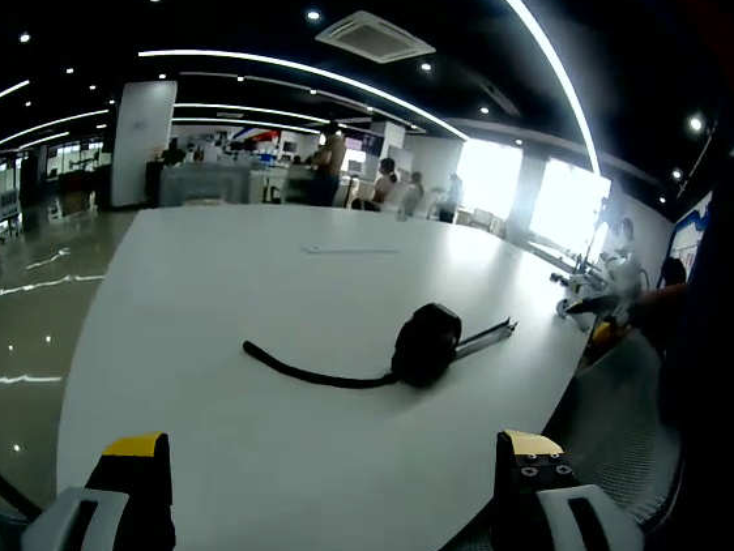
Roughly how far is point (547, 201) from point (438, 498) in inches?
216.25

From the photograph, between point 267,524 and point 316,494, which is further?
point 316,494

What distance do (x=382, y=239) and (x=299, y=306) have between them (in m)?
0.575

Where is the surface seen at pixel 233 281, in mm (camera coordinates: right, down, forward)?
(-232, 7, 442)

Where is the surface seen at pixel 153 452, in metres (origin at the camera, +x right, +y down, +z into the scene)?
(-0.075, 0.061, 0.060)

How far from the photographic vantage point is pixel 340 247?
2.485 ft

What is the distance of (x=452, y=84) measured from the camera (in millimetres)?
3740

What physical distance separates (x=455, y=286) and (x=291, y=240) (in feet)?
1.445

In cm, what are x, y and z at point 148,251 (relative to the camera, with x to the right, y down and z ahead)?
(-49.1, -6.9, 48.5)

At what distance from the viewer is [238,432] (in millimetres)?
193

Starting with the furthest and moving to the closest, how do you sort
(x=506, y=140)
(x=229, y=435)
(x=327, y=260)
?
1. (x=506, y=140)
2. (x=327, y=260)
3. (x=229, y=435)

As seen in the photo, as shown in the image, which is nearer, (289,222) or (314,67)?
(289,222)

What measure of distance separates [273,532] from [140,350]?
25.1 centimetres

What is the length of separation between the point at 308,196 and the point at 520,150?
4.323m

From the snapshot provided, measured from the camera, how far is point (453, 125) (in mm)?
5375

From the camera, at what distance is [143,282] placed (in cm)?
36.3

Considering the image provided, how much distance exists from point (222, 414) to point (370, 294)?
350mm

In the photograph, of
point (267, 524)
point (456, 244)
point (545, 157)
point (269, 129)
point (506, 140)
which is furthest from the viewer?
point (269, 129)

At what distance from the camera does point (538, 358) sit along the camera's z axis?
0.427 m

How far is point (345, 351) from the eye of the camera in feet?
1.110

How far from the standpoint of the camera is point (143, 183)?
3.793 meters

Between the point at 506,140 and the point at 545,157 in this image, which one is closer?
the point at 545,157

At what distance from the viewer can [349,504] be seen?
15.7cm
